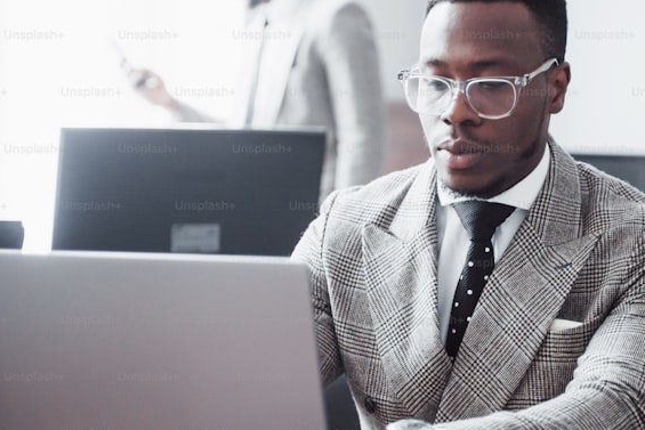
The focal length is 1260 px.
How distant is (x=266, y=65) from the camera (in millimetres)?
3482

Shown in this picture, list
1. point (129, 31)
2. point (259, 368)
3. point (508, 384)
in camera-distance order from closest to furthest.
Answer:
point (259, 368) → point (508, 384) → point (129, 31)

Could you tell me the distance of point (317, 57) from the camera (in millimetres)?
3390

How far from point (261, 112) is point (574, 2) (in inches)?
75.8

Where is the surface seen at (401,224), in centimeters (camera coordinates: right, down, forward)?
(11, 1, 170)

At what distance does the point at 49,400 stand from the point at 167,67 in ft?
11.6

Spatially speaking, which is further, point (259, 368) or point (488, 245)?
point (488, 245)

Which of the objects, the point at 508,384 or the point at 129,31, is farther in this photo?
the point at 129,31

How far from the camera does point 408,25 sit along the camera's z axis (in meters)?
5.36

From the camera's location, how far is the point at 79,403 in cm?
112

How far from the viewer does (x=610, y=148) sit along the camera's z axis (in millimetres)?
4764

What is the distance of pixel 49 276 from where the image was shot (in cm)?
110

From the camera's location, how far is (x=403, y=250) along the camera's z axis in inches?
65.6

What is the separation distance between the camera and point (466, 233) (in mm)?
1672

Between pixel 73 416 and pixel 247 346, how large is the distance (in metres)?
0.20

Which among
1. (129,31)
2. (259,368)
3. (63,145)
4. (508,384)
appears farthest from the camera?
(129,31)

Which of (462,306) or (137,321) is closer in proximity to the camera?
(137,321)

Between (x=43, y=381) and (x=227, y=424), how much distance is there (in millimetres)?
190

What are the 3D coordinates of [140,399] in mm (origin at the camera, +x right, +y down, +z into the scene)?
(-156, 160, 1091)

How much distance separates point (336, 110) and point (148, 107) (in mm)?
1333

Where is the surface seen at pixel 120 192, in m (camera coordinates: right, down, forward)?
(-0.34, -0.04, 2.15)

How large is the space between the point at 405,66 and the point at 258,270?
4.32 m

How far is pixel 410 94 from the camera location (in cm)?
174
